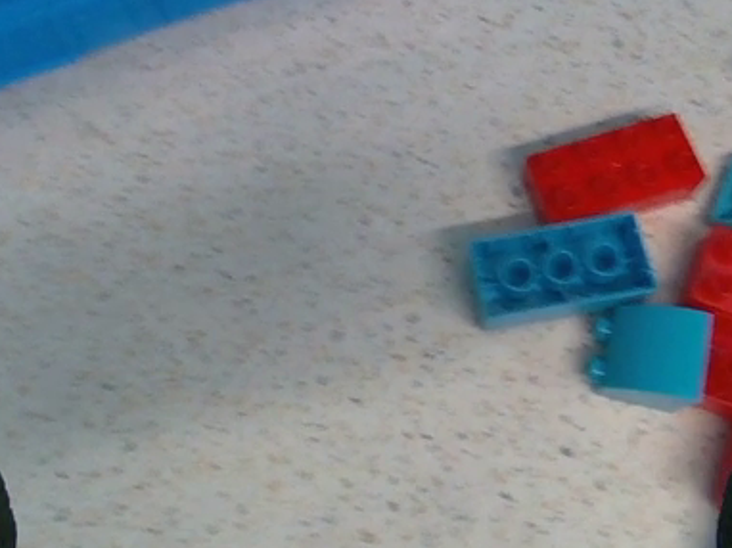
To push the red lego near (642, 165) off the nearer of the photo's left and right edges, which side of it do I poke, left or right?

left

To come at the red lego near (642, 165) from its side facing away from the gripper, should you approach it from its right or left, in the camera's view?

right

